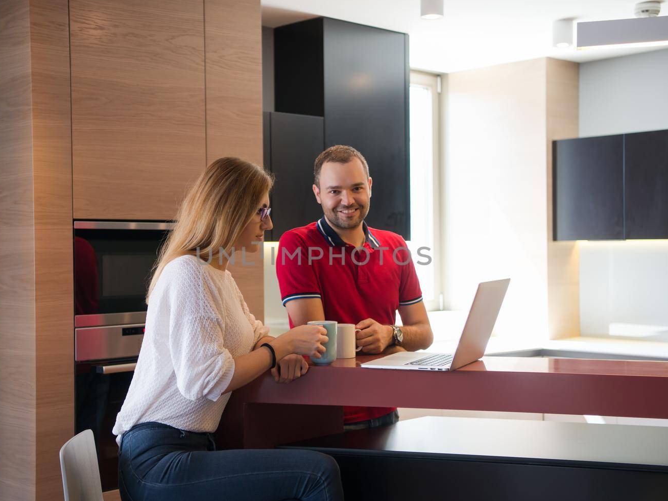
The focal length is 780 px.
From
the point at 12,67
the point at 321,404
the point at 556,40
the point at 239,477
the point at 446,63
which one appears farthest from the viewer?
the point at 446,63

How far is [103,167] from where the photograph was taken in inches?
117

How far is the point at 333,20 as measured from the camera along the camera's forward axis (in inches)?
169

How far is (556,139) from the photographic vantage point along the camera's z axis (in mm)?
5403

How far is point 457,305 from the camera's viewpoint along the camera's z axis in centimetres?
591

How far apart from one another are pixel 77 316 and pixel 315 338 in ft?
4.65

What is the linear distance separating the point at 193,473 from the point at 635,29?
2032mm

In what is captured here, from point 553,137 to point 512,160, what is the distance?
316mm

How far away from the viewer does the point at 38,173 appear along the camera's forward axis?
2.77 metres

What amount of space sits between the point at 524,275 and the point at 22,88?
12.3 ft

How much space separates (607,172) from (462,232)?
1.17 meters

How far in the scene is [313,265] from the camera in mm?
2298

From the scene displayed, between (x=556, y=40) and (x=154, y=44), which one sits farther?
(x=556, y=40)

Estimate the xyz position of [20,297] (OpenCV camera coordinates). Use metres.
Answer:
(-1.14, 0.17, 2.81)

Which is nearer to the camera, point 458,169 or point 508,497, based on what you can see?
point 508,497

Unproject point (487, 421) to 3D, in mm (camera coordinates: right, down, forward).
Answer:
(412, 458, 2103)

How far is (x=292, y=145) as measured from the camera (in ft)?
13.3

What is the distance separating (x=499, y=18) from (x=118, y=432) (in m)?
3.46

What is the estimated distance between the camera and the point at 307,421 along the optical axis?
6.50 feet

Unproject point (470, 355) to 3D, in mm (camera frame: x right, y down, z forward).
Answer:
(309, 239, 1784)

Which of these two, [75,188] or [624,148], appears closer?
[75,188]

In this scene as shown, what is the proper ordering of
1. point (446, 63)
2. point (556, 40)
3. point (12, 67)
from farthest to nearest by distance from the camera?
point (446, 63) > point (556, 40) > point (12, 67)

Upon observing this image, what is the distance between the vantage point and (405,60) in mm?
4686
